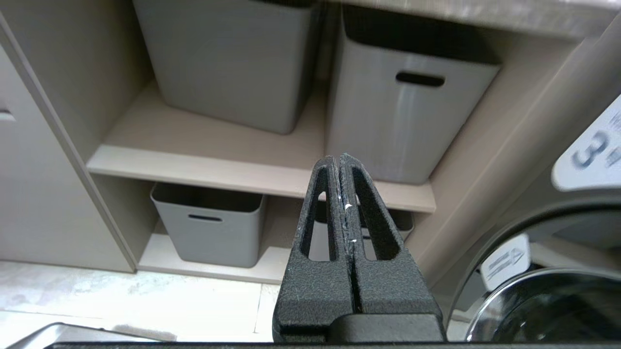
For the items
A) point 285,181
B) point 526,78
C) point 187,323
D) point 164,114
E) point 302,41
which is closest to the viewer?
point 526,78

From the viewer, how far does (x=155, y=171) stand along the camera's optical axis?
24.57 inches

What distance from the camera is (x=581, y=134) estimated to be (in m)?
0.34

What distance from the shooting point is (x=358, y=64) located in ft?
1.54

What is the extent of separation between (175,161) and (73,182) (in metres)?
0.20

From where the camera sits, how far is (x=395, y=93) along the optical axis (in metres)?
0.50

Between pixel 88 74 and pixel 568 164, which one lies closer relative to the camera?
pixel 568 164

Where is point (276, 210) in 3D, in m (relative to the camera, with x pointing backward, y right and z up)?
(-1.087, -0.123, -0.117)

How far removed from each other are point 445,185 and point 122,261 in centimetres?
84.6

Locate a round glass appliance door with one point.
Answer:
(548, 281)

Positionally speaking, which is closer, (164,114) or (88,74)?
(88,74)

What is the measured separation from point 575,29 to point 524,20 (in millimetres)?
60

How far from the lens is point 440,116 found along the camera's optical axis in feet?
1.74

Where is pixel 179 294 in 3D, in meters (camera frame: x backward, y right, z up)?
(-0.891, -0.381, -0.340)

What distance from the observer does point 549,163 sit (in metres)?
0.38

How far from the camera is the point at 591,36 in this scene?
34.1cm

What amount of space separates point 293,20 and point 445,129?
1.081 feet

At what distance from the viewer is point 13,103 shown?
1.591 ft
